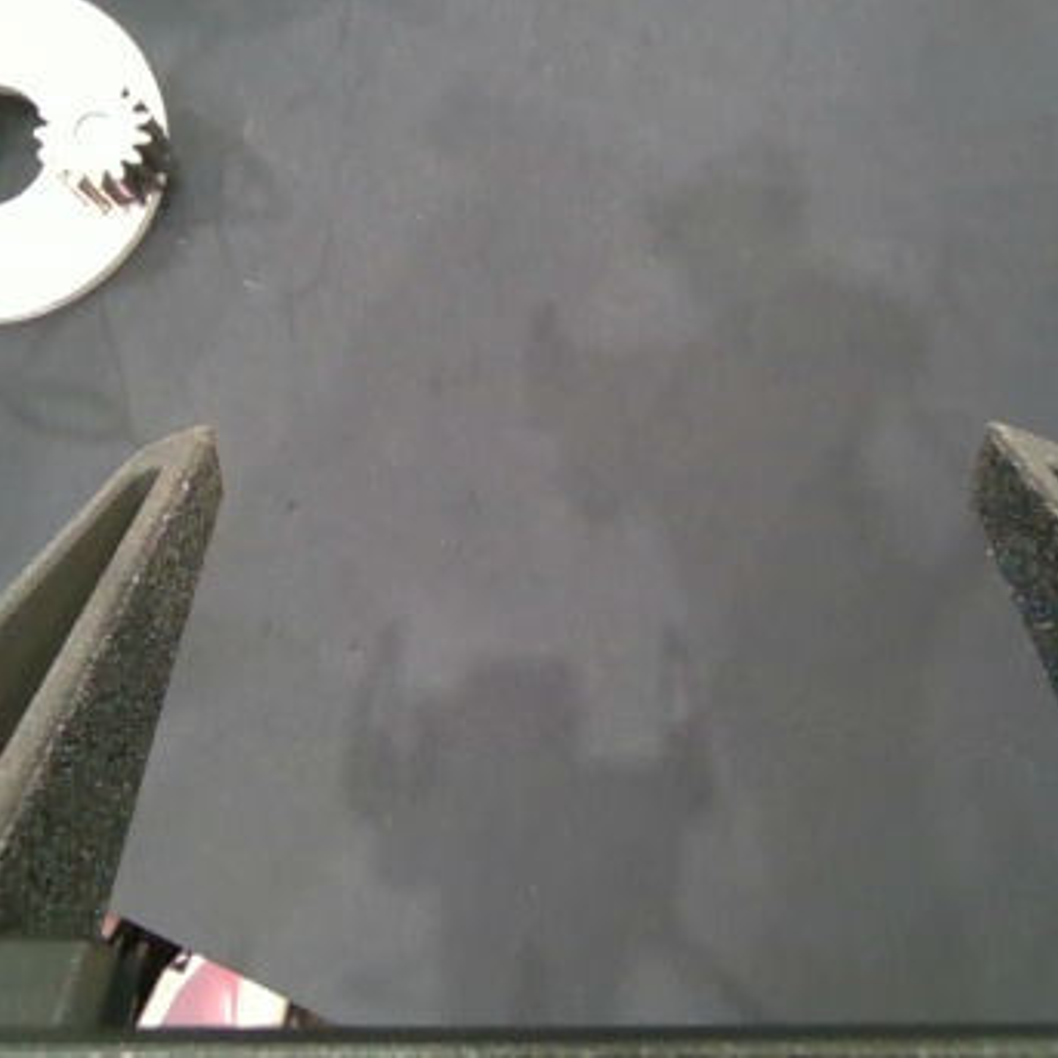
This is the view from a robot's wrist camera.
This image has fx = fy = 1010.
> Width of the silver planetary gear seen at (103, 137) please. Reply in plain English.
It's about 4.5 cm across.
> How far into the scene is the silver planetary gear seen at (103, 137), counting from the camera? Reply in plain English.
It's about 38.0 cm away.
